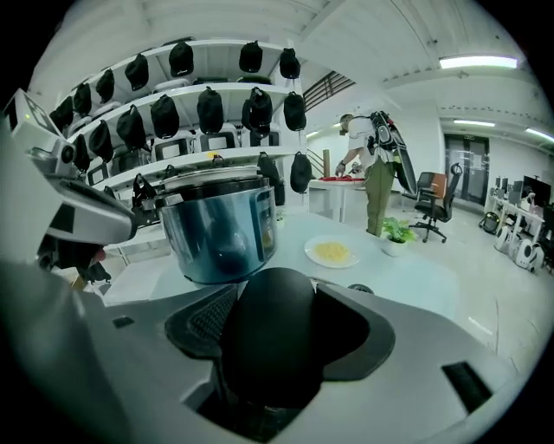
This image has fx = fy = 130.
How far would I have to move to get from the surface at (237, 256) to the surface at (308, 305) in a straight line? Tell me briefly. ~0.152 m
Would the surface at (336, 127) be farther from the viewpoint than the surface at (367, 122)? yes
Depth estimate for the surface at (203, 238), please. Answer in a sentence. I'd say 0.182 m.
Which is nearer in depth, the surface at (316, 105) or the surface at (237, 256)? Answer in a sentence. The surface at (237, 256) is the nearer one.
How much further away from here is the surface at (183, 244) than the surface at (308, 305)? Tell me briefly. 0.091 m behind.
